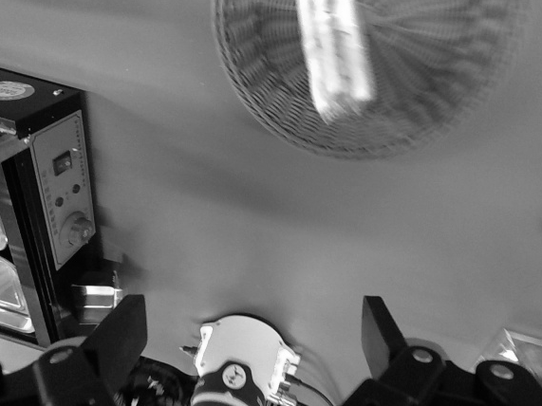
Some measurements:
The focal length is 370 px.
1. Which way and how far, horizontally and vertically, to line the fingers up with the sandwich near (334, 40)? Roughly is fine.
0.06 m to the right, 0.15 m up
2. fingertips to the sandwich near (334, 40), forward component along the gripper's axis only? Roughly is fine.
0.19 m
